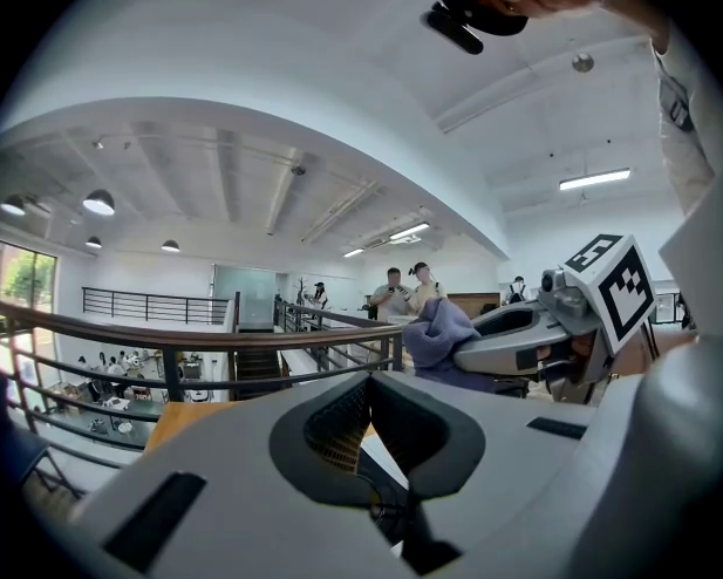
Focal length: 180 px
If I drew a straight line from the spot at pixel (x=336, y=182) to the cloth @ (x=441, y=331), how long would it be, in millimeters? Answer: 3928
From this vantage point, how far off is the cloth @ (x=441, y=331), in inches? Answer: 5.6
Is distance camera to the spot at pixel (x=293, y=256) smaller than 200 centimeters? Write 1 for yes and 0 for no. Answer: 0
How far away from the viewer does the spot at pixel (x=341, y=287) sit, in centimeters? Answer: 583.2
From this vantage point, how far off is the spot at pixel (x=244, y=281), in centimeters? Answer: 555.1
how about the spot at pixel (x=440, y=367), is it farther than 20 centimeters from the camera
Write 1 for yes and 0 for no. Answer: 0
